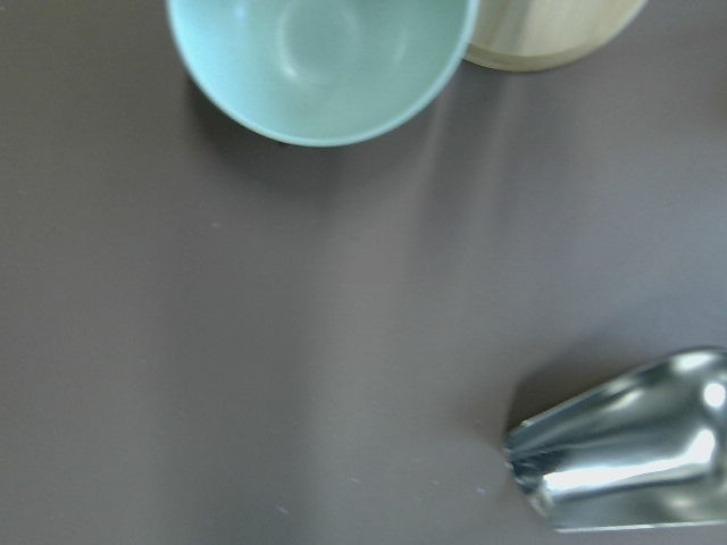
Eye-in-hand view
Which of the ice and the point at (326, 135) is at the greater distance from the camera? No ice in this image
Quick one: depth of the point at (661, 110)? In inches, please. 11.4 inches
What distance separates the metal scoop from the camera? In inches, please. 11.4 inches
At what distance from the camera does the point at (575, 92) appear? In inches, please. 11.3 inches
